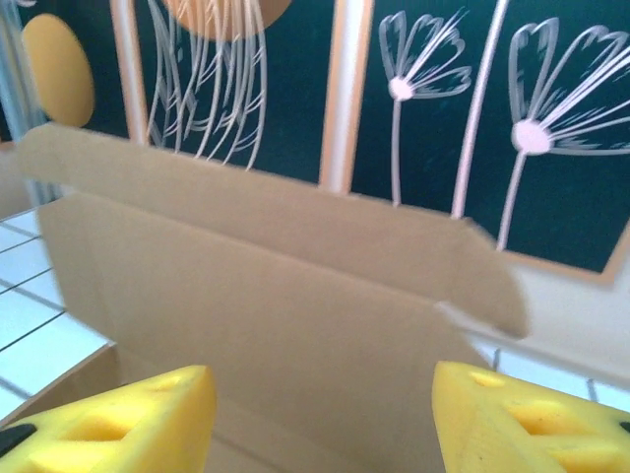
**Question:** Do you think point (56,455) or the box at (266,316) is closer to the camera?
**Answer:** Of point (56,455) and the box at (266,316), the camera is closer to point (56,455).

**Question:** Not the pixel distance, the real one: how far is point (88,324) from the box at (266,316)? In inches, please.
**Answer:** The Euclidean distance from point (88,324) to the box at (266,316) measures 9 inches.

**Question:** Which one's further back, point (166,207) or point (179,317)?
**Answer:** Of point (166,207) and point (179,317), the camera is farther from point (179,317).

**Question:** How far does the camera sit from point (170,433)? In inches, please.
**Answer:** From the viewpoint of this photo, point (170,433) is 3 inches away.

